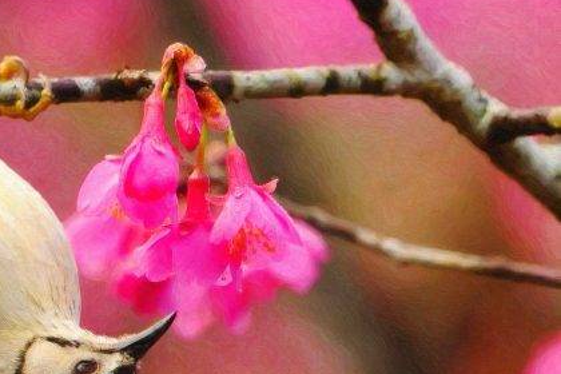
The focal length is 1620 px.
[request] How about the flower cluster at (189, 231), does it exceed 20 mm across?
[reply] yes
